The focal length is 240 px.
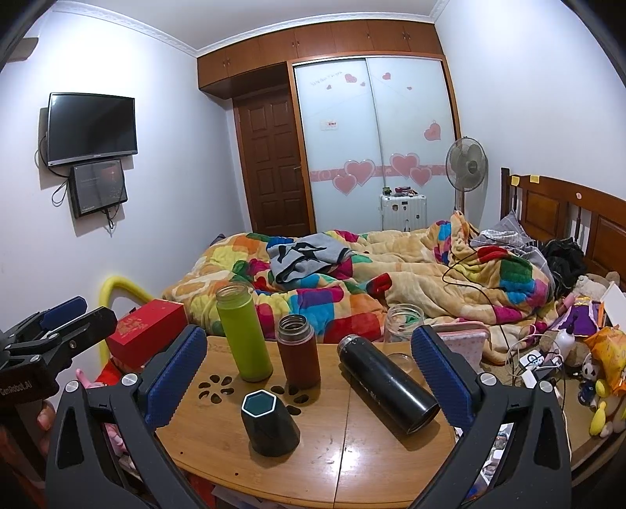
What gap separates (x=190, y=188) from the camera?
1.986m

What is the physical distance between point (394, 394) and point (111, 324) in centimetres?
32.5

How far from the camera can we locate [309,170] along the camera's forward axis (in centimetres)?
221.1

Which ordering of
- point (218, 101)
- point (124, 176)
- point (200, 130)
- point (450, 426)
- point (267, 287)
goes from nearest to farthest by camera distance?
1. point (450, 426)
2. point (267, 287)
3. point (124, 176)
4. point (200, 130)
5. point (218, 101)

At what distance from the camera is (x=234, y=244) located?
124.9 centimetres

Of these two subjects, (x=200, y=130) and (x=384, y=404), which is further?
(x=200, y=130)

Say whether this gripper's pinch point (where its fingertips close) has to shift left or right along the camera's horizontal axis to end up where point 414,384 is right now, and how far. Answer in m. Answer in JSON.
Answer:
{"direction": "right", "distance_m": 0.147}

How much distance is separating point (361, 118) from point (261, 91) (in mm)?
1433

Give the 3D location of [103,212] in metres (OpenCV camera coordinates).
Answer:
(-1.239, -0.286, 1.059)

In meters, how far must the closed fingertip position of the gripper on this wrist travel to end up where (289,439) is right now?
0.237

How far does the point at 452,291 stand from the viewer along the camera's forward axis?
2.259 ft

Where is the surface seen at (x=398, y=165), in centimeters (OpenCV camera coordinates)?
(83.9, -87.8, 202.1)

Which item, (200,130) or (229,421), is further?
(200,130)

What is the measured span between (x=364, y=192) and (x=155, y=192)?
1.828 metres

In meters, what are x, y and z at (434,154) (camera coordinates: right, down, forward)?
(1.192, -0.989, 1.900)

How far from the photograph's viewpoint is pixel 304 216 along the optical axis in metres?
2.972

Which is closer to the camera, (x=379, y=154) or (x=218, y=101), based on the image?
(x=379, y=154)

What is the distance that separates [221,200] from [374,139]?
1.752 metres

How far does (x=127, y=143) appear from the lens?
1116 millimetres

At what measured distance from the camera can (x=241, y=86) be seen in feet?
7.192

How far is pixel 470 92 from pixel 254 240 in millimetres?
2091

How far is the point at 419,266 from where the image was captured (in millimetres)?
845

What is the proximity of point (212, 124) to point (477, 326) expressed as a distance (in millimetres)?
2917

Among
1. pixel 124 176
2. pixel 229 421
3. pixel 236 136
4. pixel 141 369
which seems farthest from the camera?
pixel 236 136

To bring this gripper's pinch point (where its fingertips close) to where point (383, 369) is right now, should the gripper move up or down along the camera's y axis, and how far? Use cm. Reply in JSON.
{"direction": "down", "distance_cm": 12.5}

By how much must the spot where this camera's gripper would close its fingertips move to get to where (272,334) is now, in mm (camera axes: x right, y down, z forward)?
(-107, 186, 561)

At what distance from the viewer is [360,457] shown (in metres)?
0.237
